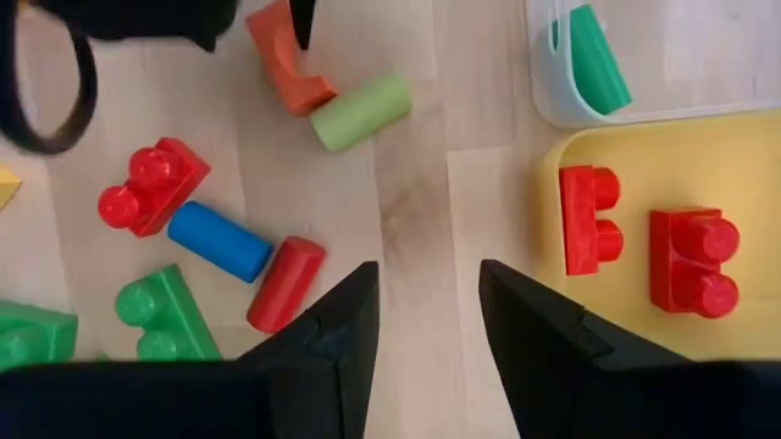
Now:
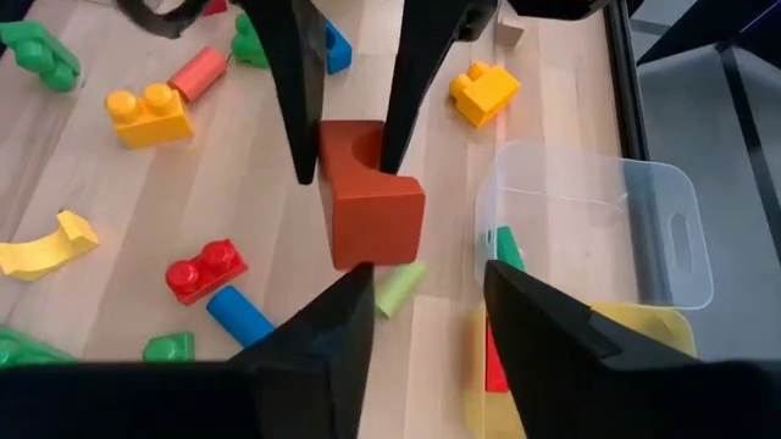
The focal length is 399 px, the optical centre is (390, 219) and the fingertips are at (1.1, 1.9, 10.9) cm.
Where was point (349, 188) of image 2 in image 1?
out of view
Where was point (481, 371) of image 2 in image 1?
[557, 252]
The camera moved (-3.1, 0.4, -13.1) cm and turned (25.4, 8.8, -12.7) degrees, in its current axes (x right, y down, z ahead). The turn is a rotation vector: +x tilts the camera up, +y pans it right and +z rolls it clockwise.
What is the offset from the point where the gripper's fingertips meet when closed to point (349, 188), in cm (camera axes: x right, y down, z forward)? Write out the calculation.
In image 1: out of view, so can't triangulate
Estimated depth ~ 12.5 cm
Right of the camera = (x - centre x) * depth / focal length = (349 - 390) * 12.5 / 399 = -1.3 cm
Down from the camera = (y - centre y) * depth / focal length = (188 - 219) * 12.5 / 399 = -1.0 cm
Offset = (right, down, depth) - fingertips = (-1.3, -1.0, 12.5) - (1.1, 1.9, 10.9) = (-2.4, -2.9, 1.6) cm
Is that point where the fingertips would close? no
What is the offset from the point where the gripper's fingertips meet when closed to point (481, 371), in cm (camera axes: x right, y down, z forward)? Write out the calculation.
In image 1: (557, 252)
Lens distortion: small
Without the rotation = (557, 252) rotated by (-25.4, -8.8, 12.7) degrees = (476, 478)
Shift in y = 478 - 371 = 107 px
Pixels from centre = 478 - 219 = 259 px
Depth = (focal length * move down - pixels from centre * move ahead) / shift = (399 * 0.4 - 259 * (-13.1)) / 107 = (159.6 - (-3392.9)) / 107 = 3552.5 / 107 = 33.2 cm
Right of the camera = (x - centre x) * depth / focal length = (481 - 390) * 33.2 / 399 = 7.6 cm
Down from the camera = (y - centre y) * depth / focal length = (371 - 219) * 33.2 / 399 = 12.6 cm
Offset = (right, down, depth) - fingertips = (7.6, 12.6, 33.2) - (1.1, 1.9, 10.9) = (6.5, 10.7, 22.3) cm
Is that point where the fingertips would close? no
